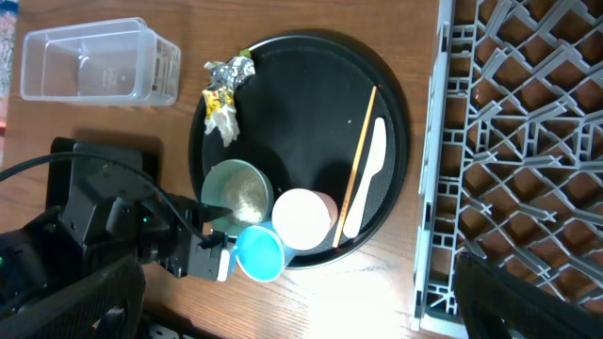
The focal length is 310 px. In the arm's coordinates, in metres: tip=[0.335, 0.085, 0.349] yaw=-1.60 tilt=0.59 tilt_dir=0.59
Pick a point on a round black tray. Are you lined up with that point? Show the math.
Round black tray: pixel (302, 99)
Where the gripper would land: (392, 203)
Gap right in the picture ≈ -0.134 m
Gap up in the picture ≈ 0.158 m
Picture right, in the arm's axes = (cos(yaw), sin(yaw)) = (cos(-1.60), sin(-1.60)) = (-0.029, -1.000)
Picture up, in the arm's axes = (-sin(yaw), cos(yaw)) = (1.000, -0.029)
Move = gap right × picture right + gap up × picture up = -0.134 × (-0.029, -1.000) + 0.158 × (1.000, -0.029) = (0.162, 0.129) m
New position = tip + move = (0.335, 0.085) + (0.162, 0.129) = (0.497, 0.214) m
Length of the move = √(0.162² + 0.129²) = 0.207 m
Lined up (within 0.02 m)? 0.207 ≥ 0.02, so no
